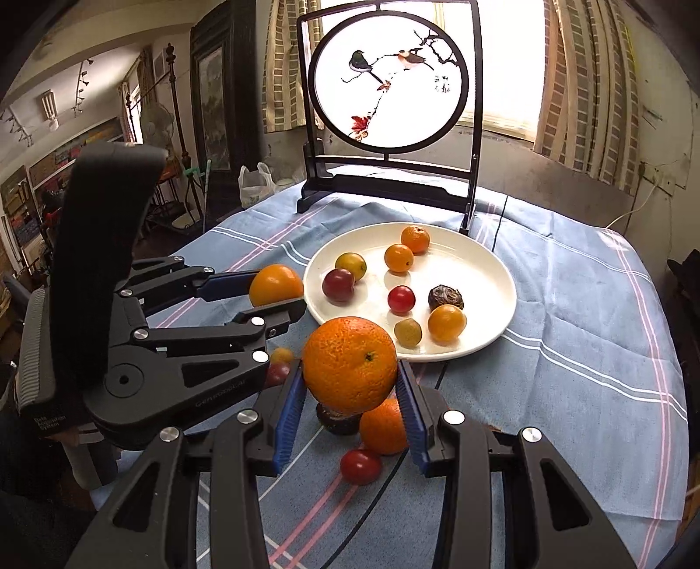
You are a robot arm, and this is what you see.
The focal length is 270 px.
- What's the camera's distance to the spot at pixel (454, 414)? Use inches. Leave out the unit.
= 3.1
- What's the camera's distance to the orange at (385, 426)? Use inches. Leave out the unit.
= 6.8
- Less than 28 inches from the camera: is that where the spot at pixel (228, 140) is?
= no
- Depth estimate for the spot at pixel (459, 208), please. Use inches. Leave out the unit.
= 17.8
